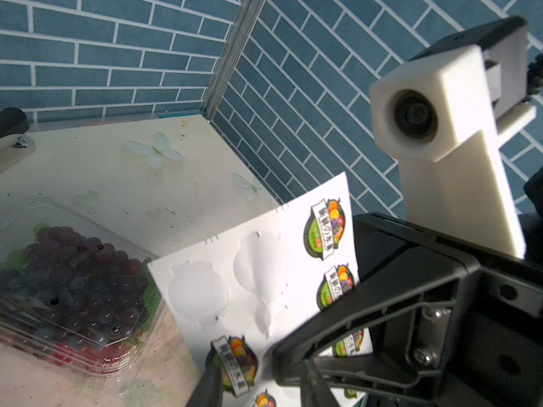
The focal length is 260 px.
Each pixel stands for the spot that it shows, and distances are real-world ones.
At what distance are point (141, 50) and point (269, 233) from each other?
1.875 feet

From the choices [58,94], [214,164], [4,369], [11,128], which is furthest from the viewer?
[214,164]

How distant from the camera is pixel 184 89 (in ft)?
2.229

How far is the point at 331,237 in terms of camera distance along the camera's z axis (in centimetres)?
10.6

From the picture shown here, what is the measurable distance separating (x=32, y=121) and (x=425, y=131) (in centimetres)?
60.5

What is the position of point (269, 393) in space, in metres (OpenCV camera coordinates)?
(-0.001, 0.072, 0.104)

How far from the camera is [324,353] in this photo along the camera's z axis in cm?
11.0

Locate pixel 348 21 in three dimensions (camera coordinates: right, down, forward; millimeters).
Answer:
(153, -341, 555)

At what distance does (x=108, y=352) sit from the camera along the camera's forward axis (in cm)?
25.5

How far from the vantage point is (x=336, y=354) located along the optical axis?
0.113 metres

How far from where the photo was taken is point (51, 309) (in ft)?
0.807

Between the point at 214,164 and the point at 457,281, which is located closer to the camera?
the point at 457,281

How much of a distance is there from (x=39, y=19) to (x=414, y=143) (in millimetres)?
517

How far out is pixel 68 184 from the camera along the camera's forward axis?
412 mm

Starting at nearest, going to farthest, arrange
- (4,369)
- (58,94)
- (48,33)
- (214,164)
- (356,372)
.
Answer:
(356,372) → (4,369) → (48,33) → (58,94) → (214,164)

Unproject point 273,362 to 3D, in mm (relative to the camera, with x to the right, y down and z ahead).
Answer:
(0, 59, 102)

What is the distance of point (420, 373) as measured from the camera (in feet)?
0.375

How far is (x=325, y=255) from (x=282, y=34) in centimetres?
65.1

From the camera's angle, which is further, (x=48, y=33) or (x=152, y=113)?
(x=152, y=113)

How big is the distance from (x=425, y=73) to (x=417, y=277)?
0.229 ft

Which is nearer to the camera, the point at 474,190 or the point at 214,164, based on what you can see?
the point at 474,190

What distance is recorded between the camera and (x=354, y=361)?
0.377ft

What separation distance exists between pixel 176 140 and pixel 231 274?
59.0cm
